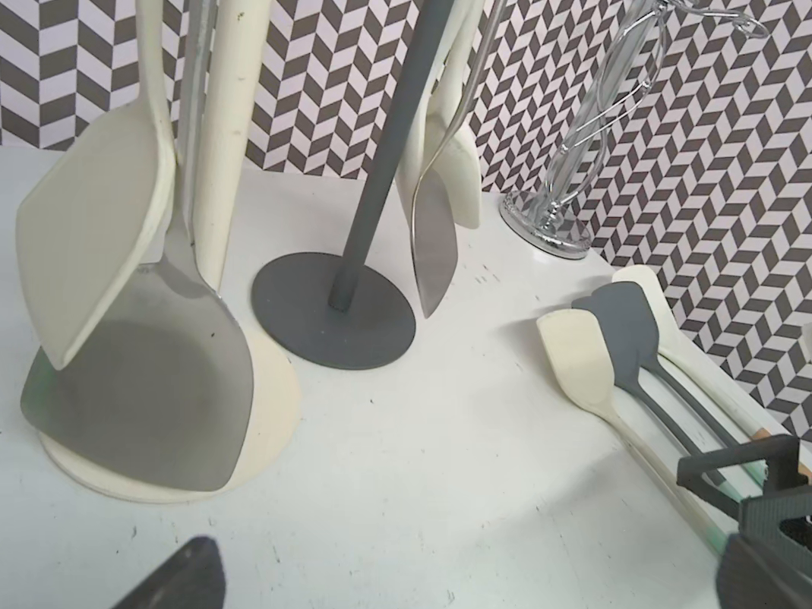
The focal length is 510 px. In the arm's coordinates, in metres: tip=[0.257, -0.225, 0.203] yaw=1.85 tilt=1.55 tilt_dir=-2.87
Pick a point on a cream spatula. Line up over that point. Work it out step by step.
Cream spatula: at (92, 241)
Spot straight below the gripper: below the picture
Error right in the picture ≈ -0.130 m
Error up in the picture ≈ 0.120 m
Picture right, in the arm's axes = (cos(yaw), sin(yaw)) = (cos(1.85), sin(1.85)) = (-0.276, 0.961)
Picture up, in the arm's axes = (-sin(yaw), cos(yaw)) = (-0.961, -0.276)
Move = error right · picture right + error up · picture up = -0.130 · (-0.276, 0.961) + 0.120 · (-0.961, -0.276) = (-0.079, -0.158) m
Target = tip + move = (0.257, -0.225) + (-0.079, -0.158) = (0.178, -0.383) m
Length of the move = √((-0.079)² + (-0.158)²) = 0.177 m
Lined up already (within 0.02 m)? 0.177 ≥ 0.02, so no
